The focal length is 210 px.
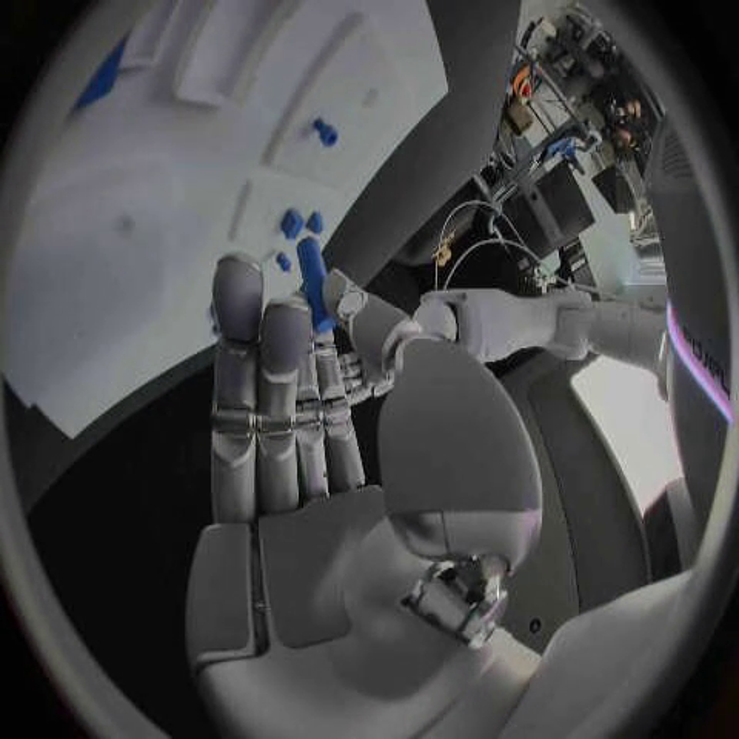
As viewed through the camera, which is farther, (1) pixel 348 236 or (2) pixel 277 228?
(1) pixel 348 236

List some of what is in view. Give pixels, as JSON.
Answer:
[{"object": "small blue peg", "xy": [314, 284]}]

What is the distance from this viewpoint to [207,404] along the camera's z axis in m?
0.520

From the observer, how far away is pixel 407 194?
1.123 ft

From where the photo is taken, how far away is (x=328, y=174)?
17.4 cm

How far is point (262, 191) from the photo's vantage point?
0.138 metres

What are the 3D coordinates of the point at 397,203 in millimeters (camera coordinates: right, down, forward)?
(67, -256, 350)

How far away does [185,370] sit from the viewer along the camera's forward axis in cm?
24.4

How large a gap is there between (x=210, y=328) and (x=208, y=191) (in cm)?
16.8

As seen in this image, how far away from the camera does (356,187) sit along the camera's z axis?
0.743 feet

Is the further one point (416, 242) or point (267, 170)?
point (416, 242)

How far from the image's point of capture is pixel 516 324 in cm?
28.8

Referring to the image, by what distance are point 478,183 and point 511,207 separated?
0.224 meters

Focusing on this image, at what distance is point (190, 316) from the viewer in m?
0.178

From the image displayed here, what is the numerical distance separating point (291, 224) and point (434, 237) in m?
1.282

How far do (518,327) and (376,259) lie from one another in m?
0.406

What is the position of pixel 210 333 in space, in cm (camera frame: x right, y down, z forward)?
(-20.9, -3.9, 23.4)

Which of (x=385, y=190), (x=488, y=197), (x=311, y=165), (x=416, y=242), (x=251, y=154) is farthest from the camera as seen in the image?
(x=416, y=242)
